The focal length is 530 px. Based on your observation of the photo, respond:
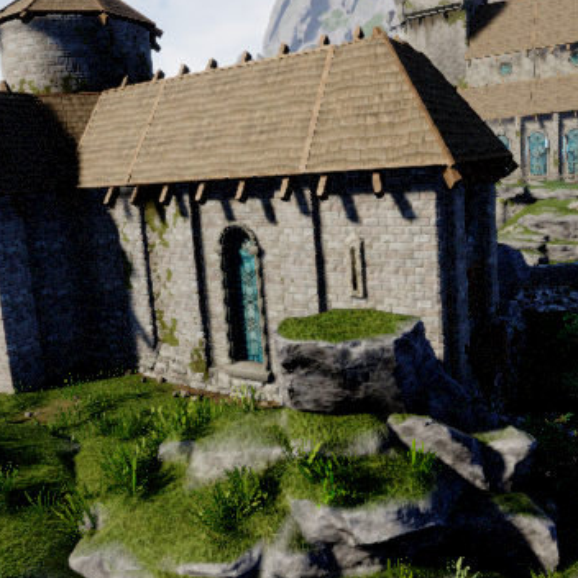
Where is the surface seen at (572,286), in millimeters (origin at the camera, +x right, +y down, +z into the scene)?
(12344, -197, 22576)

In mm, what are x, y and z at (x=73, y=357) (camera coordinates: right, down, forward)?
(-7045, 2114, 17861)

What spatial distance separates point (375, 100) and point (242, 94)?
4242 millimetres

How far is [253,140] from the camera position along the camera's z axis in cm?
1329

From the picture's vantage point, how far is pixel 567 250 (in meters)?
32.0

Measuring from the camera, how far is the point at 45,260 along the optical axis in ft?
54.6

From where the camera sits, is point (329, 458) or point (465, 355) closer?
point (329, 458)

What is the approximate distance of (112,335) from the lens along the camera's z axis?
1755 centimetres

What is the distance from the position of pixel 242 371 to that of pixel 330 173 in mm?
6294

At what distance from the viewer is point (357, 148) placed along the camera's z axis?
11534 mm

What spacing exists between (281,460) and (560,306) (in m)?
15.7

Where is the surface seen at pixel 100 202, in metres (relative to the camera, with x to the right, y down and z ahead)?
(-6.00, -2.84, 16.82)

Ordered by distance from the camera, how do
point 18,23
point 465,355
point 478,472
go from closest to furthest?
point 478,472
point 465,355
point 18,23

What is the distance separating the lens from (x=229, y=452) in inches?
381

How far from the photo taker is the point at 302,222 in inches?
504

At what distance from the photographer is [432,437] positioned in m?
9.72

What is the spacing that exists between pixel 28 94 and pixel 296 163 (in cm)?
1069

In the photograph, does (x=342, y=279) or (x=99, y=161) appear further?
(x=99, y=161)

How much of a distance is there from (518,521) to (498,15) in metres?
50.8

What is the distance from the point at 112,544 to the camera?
8.82 m

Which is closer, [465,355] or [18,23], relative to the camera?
[465,355]

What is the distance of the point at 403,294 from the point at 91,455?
7.47 meters

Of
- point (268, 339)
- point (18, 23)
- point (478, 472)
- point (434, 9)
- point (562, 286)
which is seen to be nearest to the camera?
point (478, 472)
